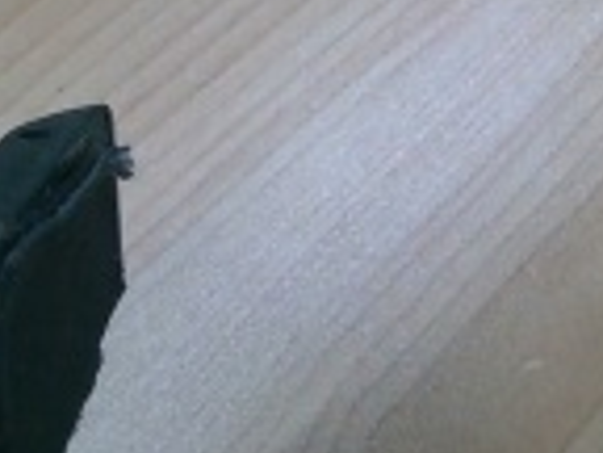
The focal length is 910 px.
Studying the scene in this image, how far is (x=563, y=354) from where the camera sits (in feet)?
0.45

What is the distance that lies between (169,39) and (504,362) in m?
0.09

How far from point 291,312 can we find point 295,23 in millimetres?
59

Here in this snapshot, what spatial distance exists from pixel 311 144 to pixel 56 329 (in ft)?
0.27

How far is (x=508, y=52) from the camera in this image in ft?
0.54

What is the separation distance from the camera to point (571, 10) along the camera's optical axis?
16.8cm

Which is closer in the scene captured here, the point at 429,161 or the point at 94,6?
the point at 429,161

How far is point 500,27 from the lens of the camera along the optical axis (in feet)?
0.55

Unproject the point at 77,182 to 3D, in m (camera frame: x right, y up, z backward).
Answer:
(-0.022, 0.004, -0.089)

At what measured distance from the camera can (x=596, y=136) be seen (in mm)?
155

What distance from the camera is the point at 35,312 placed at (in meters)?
0.08

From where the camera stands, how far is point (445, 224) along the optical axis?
0.491ft

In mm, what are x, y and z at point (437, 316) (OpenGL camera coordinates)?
(21, -14, -142)

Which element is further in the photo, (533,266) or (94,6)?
(94,6)

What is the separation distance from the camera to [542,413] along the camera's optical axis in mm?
134

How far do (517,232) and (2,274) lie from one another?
9.6cm

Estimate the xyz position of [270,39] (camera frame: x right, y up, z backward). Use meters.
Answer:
(-0.006, 0.036, -0.171)

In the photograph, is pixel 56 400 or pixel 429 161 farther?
pixel 429 161

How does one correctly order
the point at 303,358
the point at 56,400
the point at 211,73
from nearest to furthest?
the point at 56,400
the point at 303,358
the point at 211,73

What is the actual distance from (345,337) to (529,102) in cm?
5.4

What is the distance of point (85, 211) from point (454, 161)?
0.08 m

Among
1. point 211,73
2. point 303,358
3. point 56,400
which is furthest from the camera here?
point 211,73

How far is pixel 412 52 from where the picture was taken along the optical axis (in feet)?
0.55
